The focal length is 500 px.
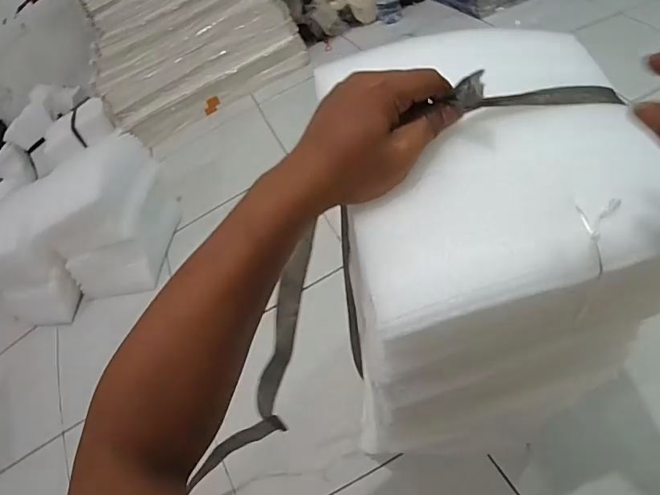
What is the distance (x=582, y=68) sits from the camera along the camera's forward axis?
0.371m

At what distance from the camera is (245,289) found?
30.6 cm

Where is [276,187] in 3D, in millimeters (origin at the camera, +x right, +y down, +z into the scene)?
(-34, -37, 308)

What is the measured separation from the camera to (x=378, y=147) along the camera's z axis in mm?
303

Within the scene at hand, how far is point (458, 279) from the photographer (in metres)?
0.278

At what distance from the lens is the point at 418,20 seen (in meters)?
1.666

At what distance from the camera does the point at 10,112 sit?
2.004 m

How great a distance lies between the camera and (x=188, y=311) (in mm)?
299

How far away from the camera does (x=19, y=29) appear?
6.140 ft

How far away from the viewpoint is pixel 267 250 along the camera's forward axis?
30.6cm

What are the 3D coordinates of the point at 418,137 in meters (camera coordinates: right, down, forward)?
(0.056, -0.072, 0.314)

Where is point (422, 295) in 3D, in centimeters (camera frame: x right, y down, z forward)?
(5.2, 2.7, 27.8)
